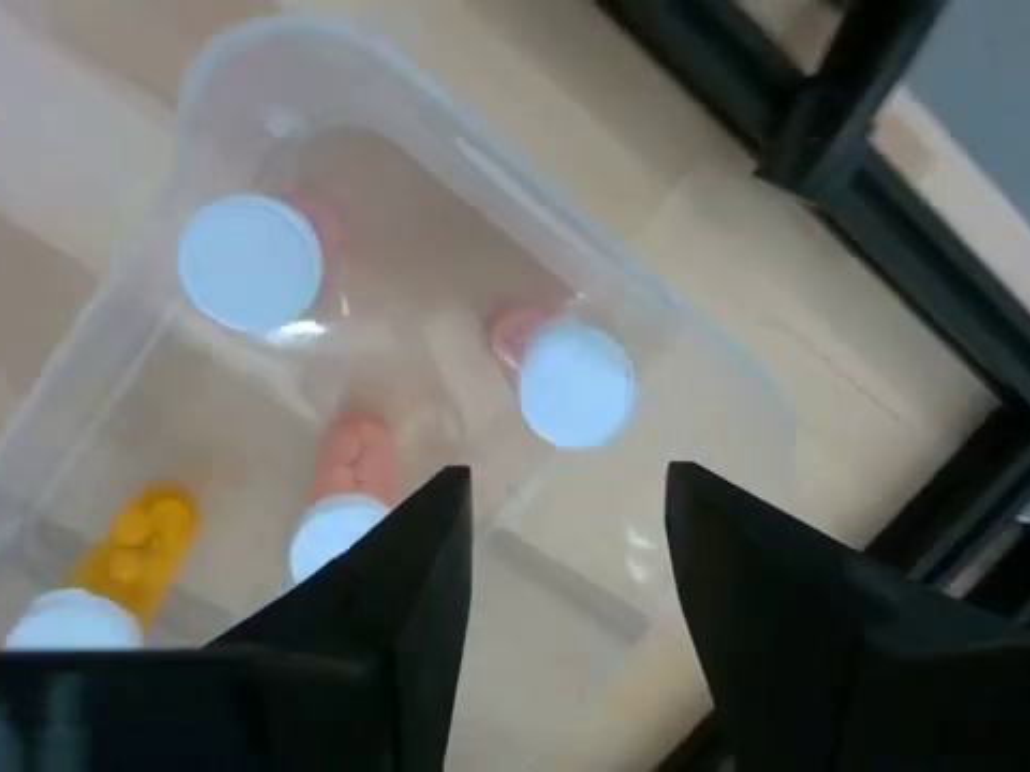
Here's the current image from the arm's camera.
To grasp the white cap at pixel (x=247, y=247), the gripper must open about 1 inch.
